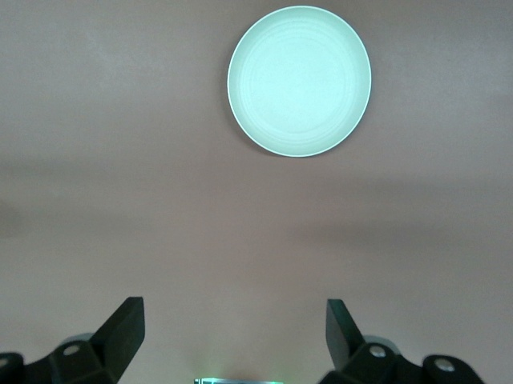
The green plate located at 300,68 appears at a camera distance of 49.7 cm.
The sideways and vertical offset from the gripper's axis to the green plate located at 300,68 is 8.1 cm right and 22.1 cm up.
